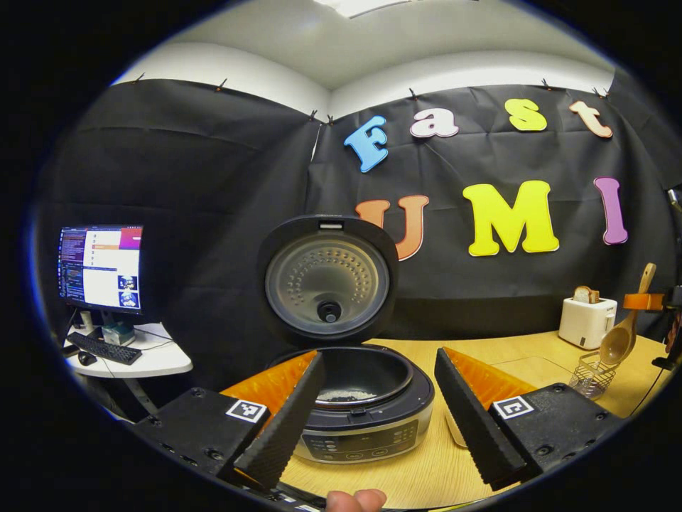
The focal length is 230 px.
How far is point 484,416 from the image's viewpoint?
5.2cm

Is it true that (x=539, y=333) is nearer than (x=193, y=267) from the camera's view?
Yes

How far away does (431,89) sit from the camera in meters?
0.786

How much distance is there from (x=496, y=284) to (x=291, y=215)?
91.7cm

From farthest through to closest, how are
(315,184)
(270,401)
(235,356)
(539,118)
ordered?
(315,184) → (235,356) → (539,118) → (270,401)

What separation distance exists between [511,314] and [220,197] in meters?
1.209

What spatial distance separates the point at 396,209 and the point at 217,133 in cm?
87.0

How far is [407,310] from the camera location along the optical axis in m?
0.767

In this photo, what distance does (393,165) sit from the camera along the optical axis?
869 millimetres

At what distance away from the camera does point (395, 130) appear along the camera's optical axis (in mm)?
867

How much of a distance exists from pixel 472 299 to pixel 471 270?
0.362 feet

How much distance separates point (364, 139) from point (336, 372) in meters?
1.065

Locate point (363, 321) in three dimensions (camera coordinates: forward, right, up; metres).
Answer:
(0.373, 0.036, -0.128)

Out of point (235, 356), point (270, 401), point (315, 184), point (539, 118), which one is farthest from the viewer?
point (315, 184)

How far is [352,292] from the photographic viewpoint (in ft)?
1.166

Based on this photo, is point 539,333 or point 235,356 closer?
point 539,333

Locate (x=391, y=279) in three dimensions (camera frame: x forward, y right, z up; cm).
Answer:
(34.1, 7.8, -4.2)

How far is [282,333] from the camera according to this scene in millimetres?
351

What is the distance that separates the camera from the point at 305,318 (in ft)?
1.172

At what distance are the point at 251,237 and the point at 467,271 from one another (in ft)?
2.807

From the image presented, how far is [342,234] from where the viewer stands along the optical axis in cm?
29.9

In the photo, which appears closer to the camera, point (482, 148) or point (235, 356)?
point (482, 148)

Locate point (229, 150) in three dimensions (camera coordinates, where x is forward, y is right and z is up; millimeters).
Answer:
(799, -511, 509)
